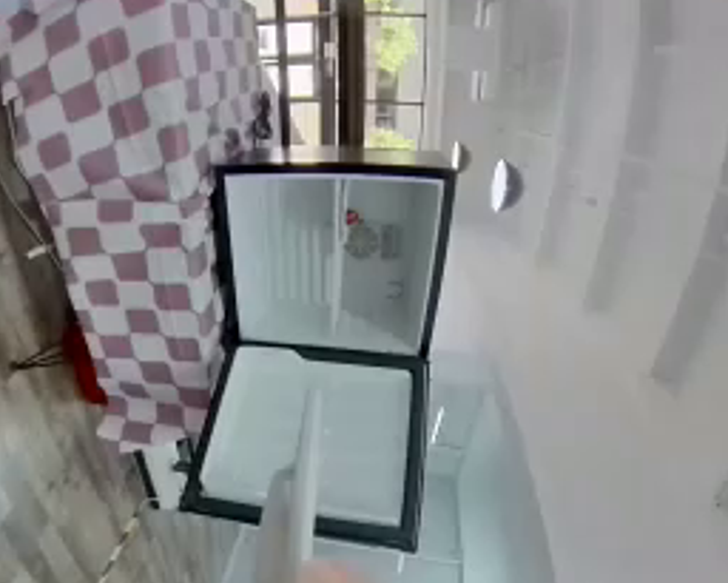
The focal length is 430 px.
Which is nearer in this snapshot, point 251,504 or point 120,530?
point 251,504

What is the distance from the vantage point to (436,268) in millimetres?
893

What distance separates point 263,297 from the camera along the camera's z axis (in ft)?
3.720

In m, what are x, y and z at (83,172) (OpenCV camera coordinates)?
(-0.520, -0.265, 0.747)

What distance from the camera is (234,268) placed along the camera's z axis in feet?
3.018

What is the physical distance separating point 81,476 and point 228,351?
107.6 cm

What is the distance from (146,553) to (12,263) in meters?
1.707

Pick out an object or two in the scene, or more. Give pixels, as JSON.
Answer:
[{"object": "plate", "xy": [280, 561]}]

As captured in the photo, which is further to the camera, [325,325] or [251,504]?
[325,325]

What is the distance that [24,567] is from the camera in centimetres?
94.1

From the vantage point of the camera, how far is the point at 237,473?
2.369 feet

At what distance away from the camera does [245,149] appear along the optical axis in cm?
110.6

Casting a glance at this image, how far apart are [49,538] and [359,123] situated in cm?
178.8

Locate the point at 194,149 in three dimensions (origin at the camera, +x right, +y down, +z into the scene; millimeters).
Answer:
(-305, -285, 799)

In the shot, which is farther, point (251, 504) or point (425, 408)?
point (425, 408)

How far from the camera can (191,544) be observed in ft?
7.897

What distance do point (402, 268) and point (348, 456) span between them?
509 mm

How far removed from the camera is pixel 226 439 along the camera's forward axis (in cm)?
76.6
